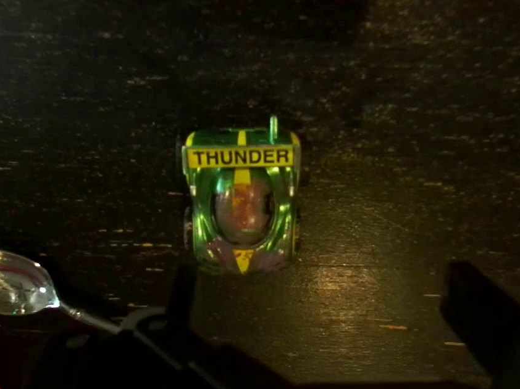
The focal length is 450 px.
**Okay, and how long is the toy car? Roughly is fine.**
Somewhere around 7 cm.

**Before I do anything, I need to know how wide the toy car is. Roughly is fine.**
I'd estimate 5 cm.

